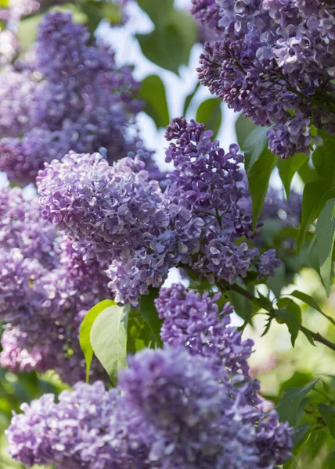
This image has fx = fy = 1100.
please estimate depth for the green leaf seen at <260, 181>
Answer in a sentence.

It's roughly 37.8 in from the lens.

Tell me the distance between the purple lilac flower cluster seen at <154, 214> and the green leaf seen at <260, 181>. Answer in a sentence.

I get 4.5 in.

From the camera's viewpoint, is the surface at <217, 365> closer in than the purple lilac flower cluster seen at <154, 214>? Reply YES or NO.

YES.

